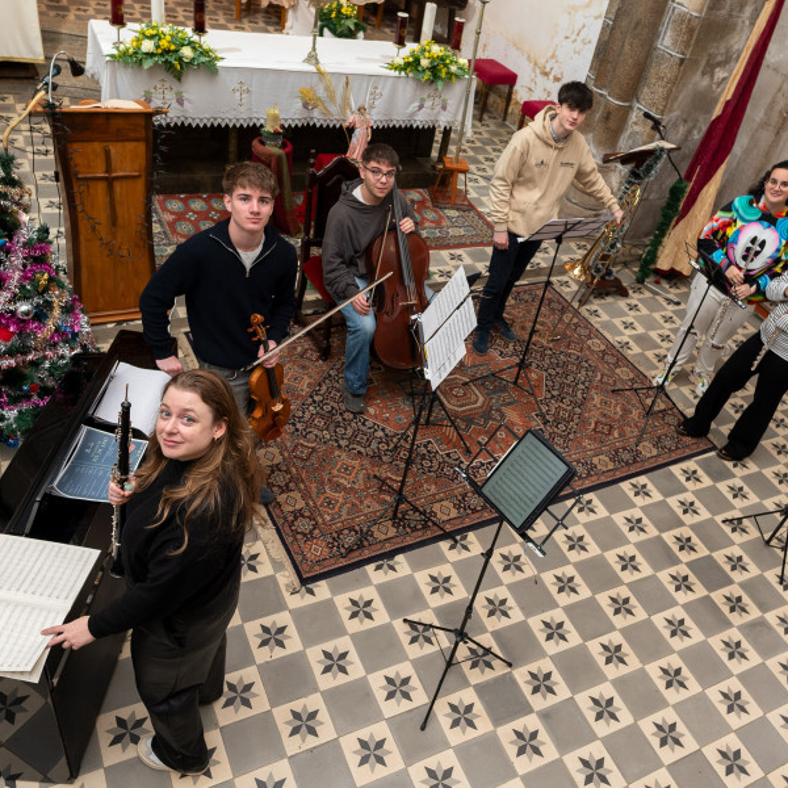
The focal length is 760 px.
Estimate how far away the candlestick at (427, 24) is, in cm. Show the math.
Endpoints: (431, 2), (424, 42)
Real size ≈ 36.5 cm
Size in the image = √((431 - 424)² + (42 - 2)²) = 41 px
Distance from the camera = focal length × real size / size in the image = 760 × 36.5 / 41 = 676.6 cm
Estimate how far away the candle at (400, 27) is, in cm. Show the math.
Endpoints: (403, 11), (399, 47)
Real size ≈ 32.8 cm
Size in the image = √((403 - 399)² + (47 - 11)²) = 36 px
Distance from the camera = focal length × real size / size in the image = 760 × 32.8 / 36 = 692.4 cm
